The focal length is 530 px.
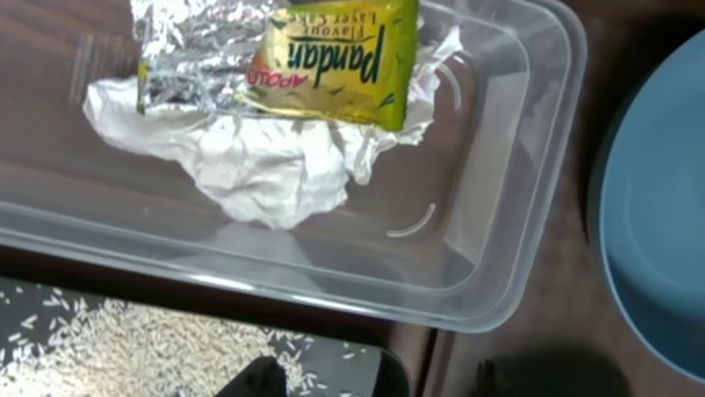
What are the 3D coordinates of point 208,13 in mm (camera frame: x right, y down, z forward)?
(-62, -80, 231)

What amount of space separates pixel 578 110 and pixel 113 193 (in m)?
0.26

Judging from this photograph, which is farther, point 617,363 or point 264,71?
point 617,363

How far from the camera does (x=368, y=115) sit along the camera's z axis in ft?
0.71

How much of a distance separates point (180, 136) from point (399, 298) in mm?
133

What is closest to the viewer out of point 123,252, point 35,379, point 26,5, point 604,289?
point 123,252

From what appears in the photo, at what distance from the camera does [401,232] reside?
29.9cm

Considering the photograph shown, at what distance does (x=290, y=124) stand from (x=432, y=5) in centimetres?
8.6

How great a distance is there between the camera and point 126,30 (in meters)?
0.27

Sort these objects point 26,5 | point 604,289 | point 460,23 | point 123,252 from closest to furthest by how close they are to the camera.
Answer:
point 123,252 < point 460,23 < point 26,5 < point 604,289

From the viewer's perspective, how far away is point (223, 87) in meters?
0.23

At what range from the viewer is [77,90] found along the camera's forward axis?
0.28 metres

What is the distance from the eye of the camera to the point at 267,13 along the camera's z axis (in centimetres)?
22.8

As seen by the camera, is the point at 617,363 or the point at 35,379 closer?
the point at 35,379

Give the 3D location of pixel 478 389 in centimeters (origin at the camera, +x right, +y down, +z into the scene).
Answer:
(7.5, 11.4, 31.3)

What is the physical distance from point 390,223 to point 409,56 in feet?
0.36

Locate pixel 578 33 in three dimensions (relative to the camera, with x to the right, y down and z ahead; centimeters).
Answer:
(8.6, -6.3, 19.7)

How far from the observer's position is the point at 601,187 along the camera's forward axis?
25.6 cm

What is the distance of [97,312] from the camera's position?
0.948 ft

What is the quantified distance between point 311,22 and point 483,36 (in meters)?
0.07

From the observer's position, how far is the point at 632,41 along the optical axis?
29.1 cm

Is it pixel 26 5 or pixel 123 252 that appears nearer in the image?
pixel 123 252

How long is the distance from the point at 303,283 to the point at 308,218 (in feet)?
0.28
